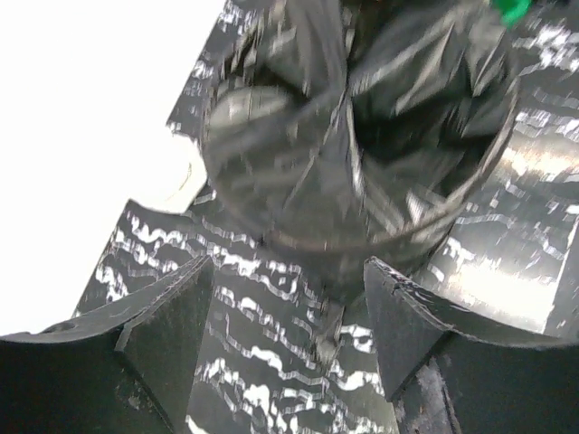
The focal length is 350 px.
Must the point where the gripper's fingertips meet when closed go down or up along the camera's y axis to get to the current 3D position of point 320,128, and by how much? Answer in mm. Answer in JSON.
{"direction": "up", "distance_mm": 87}

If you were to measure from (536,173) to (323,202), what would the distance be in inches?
14.15

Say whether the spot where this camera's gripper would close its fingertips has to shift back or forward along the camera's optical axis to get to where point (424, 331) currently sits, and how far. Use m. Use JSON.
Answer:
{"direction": "back", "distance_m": 0.068}

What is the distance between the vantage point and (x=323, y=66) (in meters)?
0.279

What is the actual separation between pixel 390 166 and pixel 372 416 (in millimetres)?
342

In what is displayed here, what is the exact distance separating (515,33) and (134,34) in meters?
0.612

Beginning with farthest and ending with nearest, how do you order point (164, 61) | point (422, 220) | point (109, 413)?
point (164, 61), point (422, 220), point (109, 413)

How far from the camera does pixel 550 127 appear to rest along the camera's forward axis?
459 millimetres

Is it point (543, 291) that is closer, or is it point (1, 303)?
point (543, 291)

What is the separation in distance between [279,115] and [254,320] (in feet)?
1.103

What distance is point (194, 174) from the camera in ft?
1.981

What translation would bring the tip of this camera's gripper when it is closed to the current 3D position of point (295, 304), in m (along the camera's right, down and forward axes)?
(0.009, 0.104, 0.368)

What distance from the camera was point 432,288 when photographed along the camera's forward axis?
0.458 m

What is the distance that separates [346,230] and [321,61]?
0.141 meters

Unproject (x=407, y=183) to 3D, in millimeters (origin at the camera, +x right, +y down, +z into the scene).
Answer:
(79, -25, 238)

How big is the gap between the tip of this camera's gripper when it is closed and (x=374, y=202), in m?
0.107

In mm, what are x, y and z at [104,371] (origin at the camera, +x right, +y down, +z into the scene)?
(-35, 28, 65)

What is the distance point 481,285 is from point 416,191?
279 millimetres

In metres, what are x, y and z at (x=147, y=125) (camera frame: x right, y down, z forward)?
(-0.282, -0.188, 0.692)

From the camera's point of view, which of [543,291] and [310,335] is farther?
[310,335]

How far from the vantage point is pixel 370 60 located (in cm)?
26.6

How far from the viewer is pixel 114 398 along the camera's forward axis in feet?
0.228

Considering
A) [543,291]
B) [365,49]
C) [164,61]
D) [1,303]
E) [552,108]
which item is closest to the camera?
[365,49]

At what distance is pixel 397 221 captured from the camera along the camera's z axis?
0.736ft

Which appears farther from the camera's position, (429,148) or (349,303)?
(349,303)

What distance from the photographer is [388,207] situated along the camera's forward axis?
0.230m

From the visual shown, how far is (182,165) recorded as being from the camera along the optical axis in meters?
0.578
